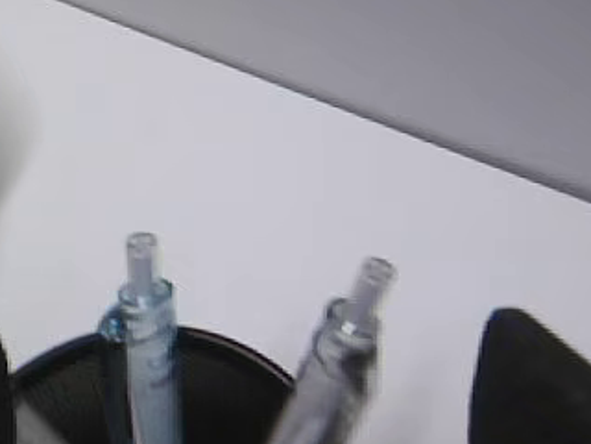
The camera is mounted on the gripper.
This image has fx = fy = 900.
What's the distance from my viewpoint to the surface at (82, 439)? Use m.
The depth is 0.201 m.
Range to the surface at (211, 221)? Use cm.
Maybe 30.9 cm.
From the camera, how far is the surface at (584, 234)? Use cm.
That's 32.1 cm.
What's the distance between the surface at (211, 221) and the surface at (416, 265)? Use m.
About 0.071 m, straight-line.
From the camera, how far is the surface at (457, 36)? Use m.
It's roughly 0.300 m from the lens.
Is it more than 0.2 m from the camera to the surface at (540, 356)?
no
